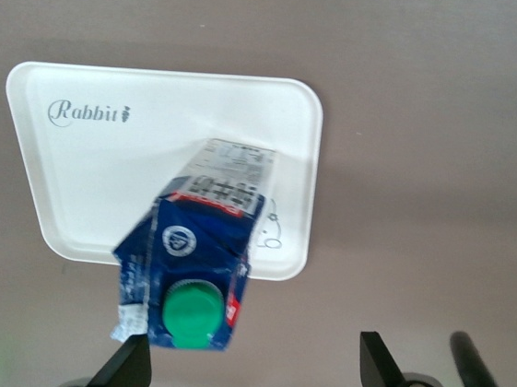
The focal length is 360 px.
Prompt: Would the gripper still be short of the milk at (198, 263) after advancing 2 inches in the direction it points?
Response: Nope.

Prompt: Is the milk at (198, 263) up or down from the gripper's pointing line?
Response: up

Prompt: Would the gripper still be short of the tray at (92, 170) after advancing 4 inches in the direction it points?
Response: Yep.

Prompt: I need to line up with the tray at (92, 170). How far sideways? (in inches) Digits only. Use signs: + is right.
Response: -7.3

